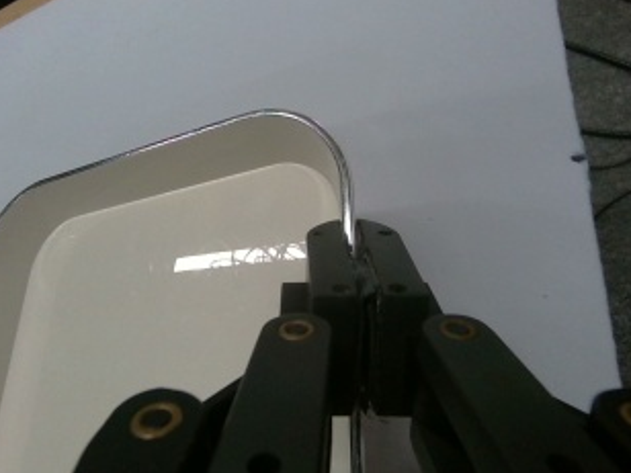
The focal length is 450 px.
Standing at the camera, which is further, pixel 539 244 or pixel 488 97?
pixel 488 97

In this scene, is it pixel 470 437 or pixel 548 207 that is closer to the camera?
pixel 470 437

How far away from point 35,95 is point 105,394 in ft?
0.83

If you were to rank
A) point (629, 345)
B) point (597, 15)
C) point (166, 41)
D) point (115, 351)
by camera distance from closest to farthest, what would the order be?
1. point (115, 351)
2. point (166, 41)
3. point (629, 345)
4. point (597, 15)

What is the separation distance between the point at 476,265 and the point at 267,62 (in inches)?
5.48

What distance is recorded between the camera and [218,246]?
16.8 cm

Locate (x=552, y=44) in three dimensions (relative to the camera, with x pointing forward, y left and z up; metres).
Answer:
(0.147, -0.078, 0.064)

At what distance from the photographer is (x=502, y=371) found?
62 mm

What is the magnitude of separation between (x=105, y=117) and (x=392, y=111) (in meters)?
0.18

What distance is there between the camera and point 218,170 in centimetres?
17.5

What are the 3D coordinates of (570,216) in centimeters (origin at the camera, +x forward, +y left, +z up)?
(12.3, -7.1, 0.6)

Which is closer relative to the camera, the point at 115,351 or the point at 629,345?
the point at 115,351

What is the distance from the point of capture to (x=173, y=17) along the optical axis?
0.883 ft

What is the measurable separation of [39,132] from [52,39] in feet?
0.35

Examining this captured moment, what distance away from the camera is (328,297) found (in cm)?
7.8

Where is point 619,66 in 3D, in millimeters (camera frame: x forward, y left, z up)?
(815, -559, 313)

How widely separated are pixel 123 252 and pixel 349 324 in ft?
0.46

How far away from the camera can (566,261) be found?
120mm

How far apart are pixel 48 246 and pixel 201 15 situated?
6.04 inches

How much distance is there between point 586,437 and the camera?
0.05 metres

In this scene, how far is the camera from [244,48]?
222 millimetres

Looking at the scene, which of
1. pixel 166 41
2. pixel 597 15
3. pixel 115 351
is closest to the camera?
pixel 115 351

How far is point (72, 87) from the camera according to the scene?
29.4 cm
